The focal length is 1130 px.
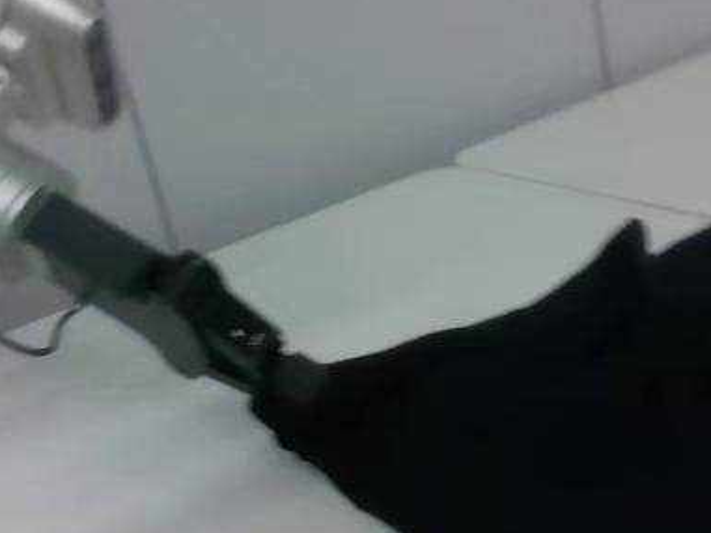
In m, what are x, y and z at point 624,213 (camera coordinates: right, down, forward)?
(0.153, -0.030, 0.659)

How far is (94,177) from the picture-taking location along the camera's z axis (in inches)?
31.51

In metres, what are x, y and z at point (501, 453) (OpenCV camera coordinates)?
(0.056, 0.072, 0.441)

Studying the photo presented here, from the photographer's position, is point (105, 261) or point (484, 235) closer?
point (105, 261)

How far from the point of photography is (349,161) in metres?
0.88

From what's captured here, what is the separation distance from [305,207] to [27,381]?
0.961 feet

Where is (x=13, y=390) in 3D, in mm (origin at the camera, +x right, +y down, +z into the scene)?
(-196, 72, 640)

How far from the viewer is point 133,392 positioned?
59.5 centimetres

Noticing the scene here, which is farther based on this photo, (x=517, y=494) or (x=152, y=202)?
(x=152, y=202)

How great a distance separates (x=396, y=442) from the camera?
0.46m

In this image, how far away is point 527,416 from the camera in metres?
0.46

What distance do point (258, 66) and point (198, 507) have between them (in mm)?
442

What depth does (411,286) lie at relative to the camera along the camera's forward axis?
25.00 inches

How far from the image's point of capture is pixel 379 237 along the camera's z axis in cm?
72.8

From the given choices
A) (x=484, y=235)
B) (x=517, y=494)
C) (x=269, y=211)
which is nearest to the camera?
(x=517, y=494)

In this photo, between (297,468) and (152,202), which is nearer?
(297,468)

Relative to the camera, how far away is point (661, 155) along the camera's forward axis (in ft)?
2.43

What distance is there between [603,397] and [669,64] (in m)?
0.59

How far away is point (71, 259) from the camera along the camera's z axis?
1.493 feet

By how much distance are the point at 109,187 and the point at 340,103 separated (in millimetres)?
189

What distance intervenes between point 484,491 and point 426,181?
1.383 ft

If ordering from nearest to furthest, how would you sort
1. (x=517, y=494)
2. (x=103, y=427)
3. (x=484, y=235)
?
(x=517, y=494)
(x=103, y=427)
(x=484, y=235)
